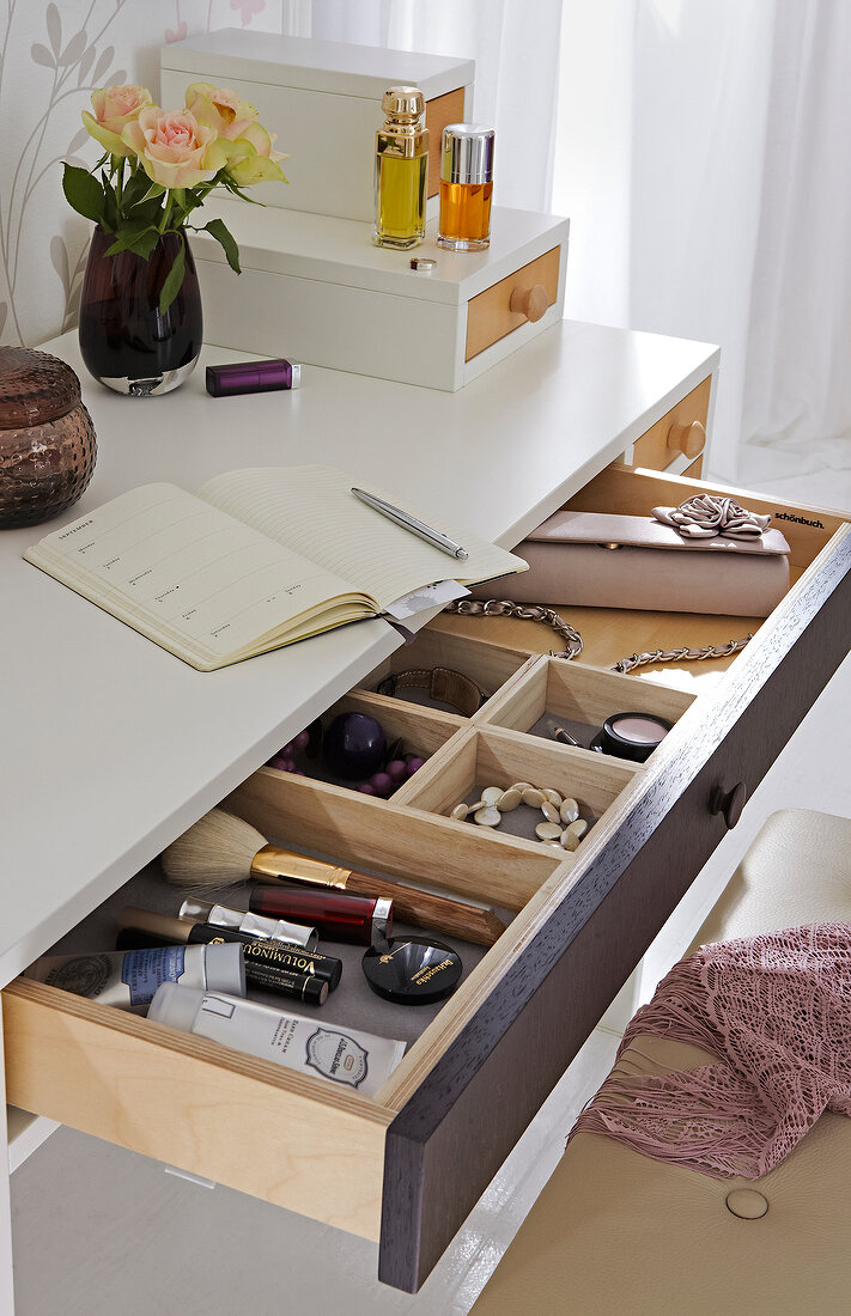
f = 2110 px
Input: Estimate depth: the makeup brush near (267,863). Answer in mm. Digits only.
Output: 1155
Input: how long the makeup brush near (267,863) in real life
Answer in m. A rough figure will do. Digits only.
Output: 0.19
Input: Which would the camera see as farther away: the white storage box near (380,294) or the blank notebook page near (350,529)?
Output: white storage box
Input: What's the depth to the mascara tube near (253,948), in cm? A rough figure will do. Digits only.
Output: 109
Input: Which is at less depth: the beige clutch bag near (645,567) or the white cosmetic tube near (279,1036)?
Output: white cosmetic tube
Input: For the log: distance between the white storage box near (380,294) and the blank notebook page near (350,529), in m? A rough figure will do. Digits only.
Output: 0.33
